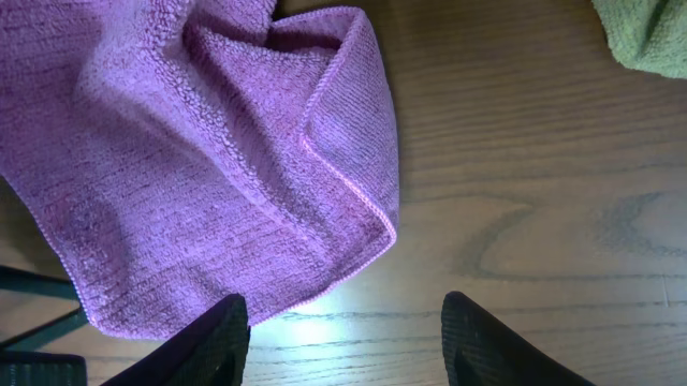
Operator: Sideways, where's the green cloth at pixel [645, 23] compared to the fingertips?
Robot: Right 154 millimetres.
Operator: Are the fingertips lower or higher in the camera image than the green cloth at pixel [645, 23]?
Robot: Lower.
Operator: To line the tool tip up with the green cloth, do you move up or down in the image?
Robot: Up.
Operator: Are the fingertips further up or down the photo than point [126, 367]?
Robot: Up.
